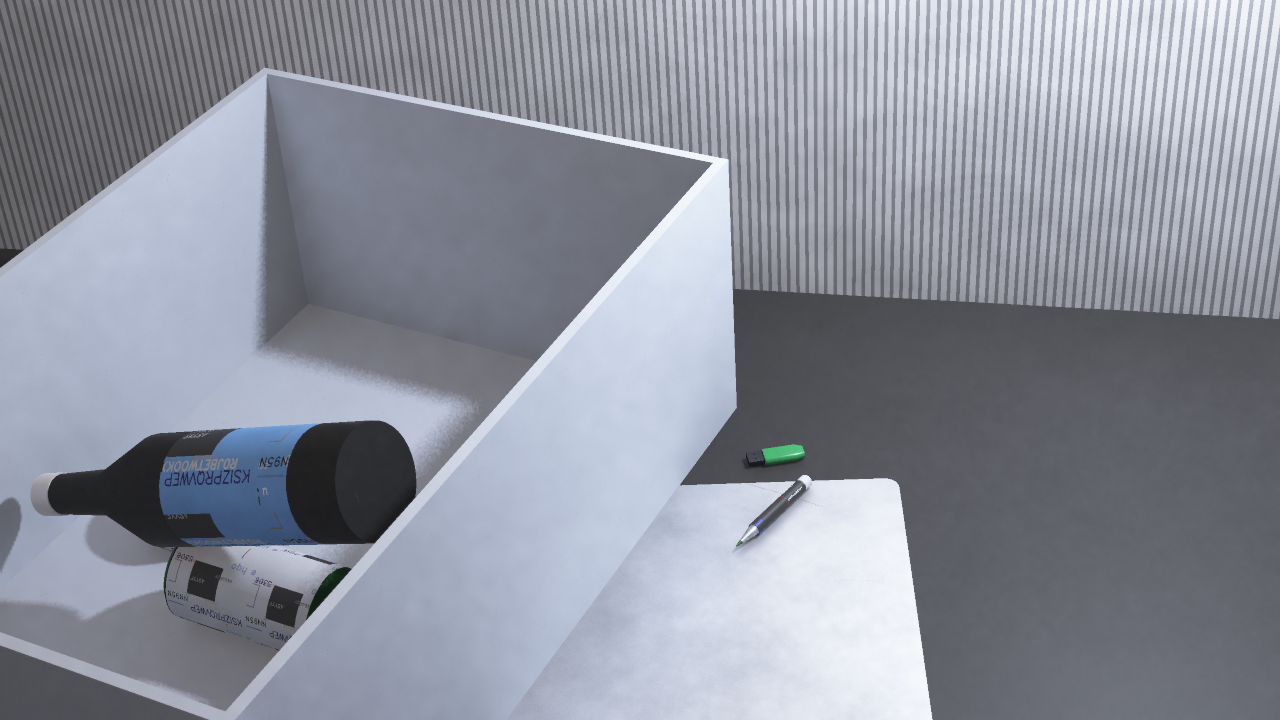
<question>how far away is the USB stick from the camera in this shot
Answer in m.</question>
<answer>About 1.50 m.</answer>
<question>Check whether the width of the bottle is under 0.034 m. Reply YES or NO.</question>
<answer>NO.</answer>
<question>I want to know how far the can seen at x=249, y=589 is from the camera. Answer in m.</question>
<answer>About 1.33 m.</answer>
